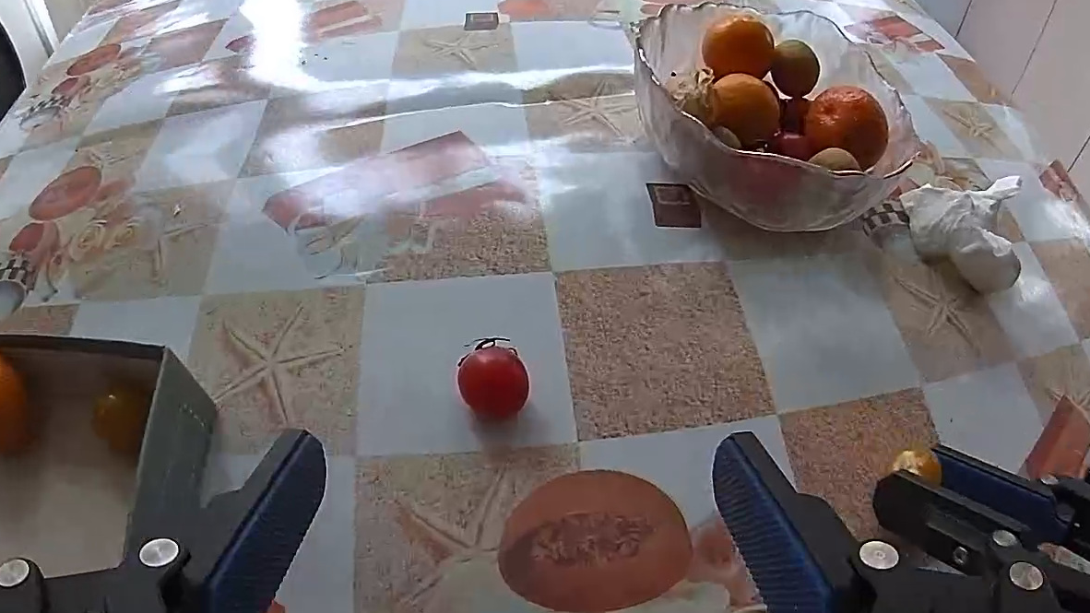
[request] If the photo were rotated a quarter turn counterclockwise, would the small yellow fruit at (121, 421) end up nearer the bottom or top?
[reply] bottom
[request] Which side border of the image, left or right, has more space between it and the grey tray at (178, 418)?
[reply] right
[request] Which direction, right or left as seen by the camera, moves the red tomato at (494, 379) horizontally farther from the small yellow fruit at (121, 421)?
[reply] right
